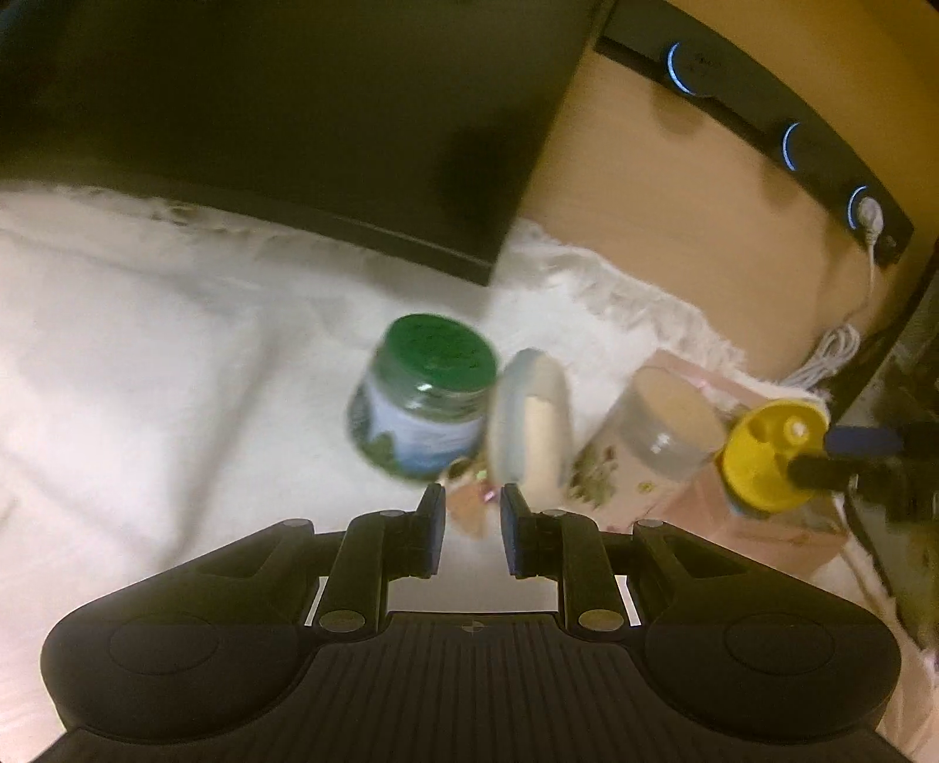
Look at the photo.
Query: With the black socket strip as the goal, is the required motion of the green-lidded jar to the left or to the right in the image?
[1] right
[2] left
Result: [1] right
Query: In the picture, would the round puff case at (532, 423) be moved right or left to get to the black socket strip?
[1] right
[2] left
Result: [1] right
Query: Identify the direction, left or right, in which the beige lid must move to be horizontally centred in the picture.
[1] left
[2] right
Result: [1] left
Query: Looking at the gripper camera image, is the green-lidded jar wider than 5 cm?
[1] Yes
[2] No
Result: [1] Yes
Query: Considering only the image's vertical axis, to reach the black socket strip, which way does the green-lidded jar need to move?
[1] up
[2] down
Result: [1] up
